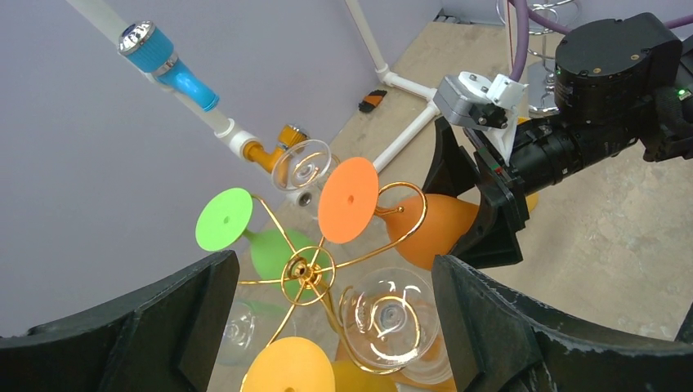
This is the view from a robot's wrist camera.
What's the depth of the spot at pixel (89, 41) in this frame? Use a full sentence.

From the lens, the spot at pixel (89, 41) is about 19.2 in away.

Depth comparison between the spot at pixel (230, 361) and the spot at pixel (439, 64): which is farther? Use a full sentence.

Of the spot at pixel (230, 361) and the spot at pixel (439, 64), the one sitting further away is the spot at pixel (439, 64).

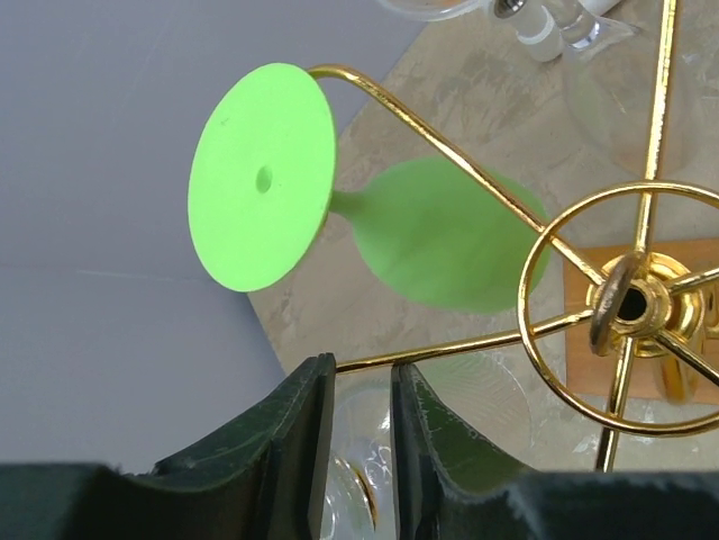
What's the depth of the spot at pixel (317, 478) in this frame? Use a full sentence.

From the lens, the spot at pixel (317, 478) is about 4.4 in away.

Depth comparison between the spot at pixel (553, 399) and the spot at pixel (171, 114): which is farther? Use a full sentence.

Of the spot at pixel (553, 399) and the spot at pixel (171, 114), the one sitting further away is the spot at pixel (171, 114).

